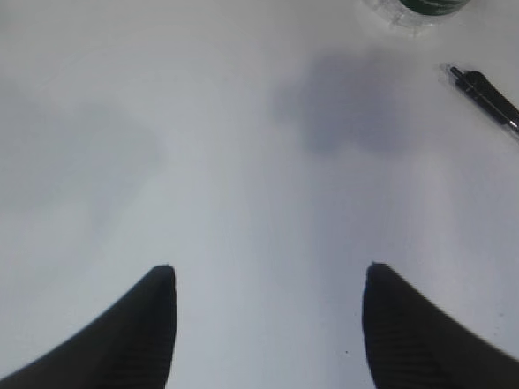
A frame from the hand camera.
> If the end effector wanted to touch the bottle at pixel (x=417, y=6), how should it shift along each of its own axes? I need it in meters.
0.092 m right; 0.077 m up; 0.190 m forward.
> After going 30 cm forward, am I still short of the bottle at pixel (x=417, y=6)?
No.
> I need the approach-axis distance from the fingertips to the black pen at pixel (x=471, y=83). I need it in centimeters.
19.2 cm.
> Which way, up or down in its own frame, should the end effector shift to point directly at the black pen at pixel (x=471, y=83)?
Up.
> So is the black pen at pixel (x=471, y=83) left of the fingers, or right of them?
Right.
